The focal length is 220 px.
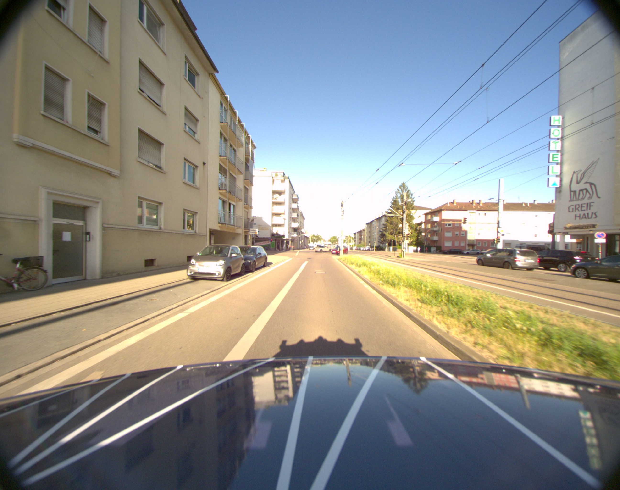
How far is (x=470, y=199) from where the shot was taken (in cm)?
6412

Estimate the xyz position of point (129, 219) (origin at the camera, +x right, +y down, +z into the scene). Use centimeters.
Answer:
(-789, -122, 945)

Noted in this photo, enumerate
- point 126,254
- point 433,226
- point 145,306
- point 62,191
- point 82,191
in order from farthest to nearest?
point 433,226 > point 126,254 > point 82,191 > point 62,191 > point 145,306

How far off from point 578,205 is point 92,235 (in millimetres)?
38567

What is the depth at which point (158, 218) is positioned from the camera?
11.4 m

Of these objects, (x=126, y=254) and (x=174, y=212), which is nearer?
(x=126, y=254)

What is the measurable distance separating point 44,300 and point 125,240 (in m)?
4.05

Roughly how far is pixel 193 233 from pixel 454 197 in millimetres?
70508

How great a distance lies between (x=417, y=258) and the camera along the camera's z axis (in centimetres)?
2296

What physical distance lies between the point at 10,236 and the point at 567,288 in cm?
1773

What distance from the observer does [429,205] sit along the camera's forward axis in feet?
245

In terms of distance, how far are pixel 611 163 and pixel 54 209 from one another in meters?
38.5

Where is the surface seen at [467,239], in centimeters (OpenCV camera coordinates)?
(4313, -209, 6003)

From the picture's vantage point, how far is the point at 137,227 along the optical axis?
33.3 ft

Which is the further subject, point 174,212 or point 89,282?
point 174,212

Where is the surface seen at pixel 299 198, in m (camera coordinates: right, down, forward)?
(-3.60, -15.23, 67.63)

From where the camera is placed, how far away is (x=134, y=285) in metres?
7.93

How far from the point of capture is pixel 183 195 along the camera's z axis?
43.0ft

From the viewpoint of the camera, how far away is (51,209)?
678cm

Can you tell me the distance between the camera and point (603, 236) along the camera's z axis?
64.0 feet

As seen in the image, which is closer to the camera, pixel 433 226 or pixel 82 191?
pixel 82 191

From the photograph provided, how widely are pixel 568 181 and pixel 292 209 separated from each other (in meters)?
51.2

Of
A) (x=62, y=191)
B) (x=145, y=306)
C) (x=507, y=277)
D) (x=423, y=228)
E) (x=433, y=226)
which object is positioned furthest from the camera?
(x=423, y=228)
